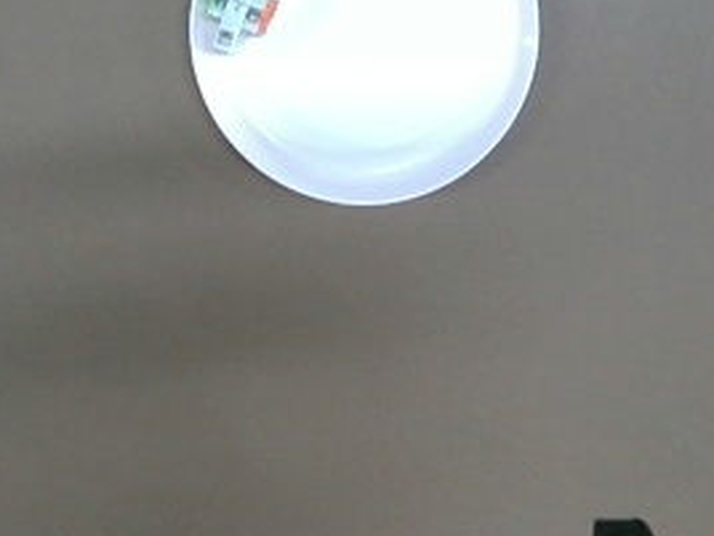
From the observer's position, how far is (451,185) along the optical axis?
0.571m

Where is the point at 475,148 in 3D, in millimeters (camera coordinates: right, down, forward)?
(64, -65, 554)

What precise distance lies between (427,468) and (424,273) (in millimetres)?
116

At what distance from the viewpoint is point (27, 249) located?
0.587 meters

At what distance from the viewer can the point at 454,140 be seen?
56.0 centimetres

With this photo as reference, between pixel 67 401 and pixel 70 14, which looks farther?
pixel 67 401

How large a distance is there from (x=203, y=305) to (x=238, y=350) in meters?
0.033

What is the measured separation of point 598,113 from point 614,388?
6.20 inches

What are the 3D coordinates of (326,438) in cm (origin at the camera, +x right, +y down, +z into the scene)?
(-1.8, 9.7, 60.9)

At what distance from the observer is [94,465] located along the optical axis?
618mm

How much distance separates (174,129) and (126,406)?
0.165 metres

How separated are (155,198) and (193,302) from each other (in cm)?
6.3

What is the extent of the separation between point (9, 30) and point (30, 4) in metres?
0.019

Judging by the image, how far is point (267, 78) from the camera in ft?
1.830

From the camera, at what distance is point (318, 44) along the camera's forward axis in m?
0.553

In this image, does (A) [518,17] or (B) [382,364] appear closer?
(A) [518,17]

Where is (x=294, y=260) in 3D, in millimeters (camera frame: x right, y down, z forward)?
(-35, -5, 584)

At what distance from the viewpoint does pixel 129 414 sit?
61.0cm

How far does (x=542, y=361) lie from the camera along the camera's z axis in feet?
1.948

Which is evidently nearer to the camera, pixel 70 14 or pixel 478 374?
pixel 70 14

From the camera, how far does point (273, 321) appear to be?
593 mm
